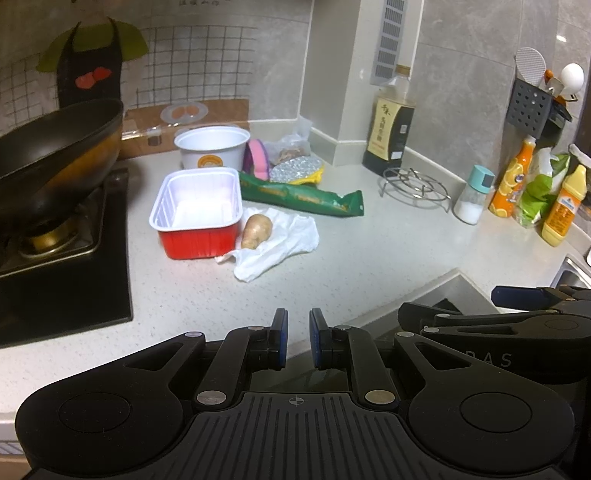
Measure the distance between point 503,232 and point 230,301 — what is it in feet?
1.943

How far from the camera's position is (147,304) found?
0.280 meters

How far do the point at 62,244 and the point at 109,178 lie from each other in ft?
0.770

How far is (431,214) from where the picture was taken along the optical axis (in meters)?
0.530

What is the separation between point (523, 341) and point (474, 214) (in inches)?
20.54

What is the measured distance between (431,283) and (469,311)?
9.3 cm

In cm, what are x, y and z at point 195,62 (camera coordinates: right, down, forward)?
(-23.3, -42.0, 54.5)

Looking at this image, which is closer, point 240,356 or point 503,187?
point 240,356

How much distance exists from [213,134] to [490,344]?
59.0 centimetres

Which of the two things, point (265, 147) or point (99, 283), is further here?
point (265, 147)

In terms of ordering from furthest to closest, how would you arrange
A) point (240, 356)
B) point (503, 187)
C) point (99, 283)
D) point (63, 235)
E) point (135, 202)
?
point (503, 187) → point (135, 202) → point (63, 235) → point (99, 283) → point (240, 356)

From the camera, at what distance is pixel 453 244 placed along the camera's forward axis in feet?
1.475

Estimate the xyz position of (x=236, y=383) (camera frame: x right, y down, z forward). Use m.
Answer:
(-0.015, 0.036, 0.065)

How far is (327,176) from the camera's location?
0.603 metres

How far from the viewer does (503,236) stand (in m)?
0.511

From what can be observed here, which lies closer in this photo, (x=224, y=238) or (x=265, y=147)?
(x=224, y=238)

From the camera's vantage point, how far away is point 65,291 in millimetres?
260

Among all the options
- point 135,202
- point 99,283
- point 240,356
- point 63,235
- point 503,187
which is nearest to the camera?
point 240,356

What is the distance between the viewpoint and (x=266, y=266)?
34.5 centimetres

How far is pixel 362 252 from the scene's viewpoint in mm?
402

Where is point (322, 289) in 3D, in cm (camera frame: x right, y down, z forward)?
(3.2, 5.9, 33.5)

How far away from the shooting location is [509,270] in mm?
412
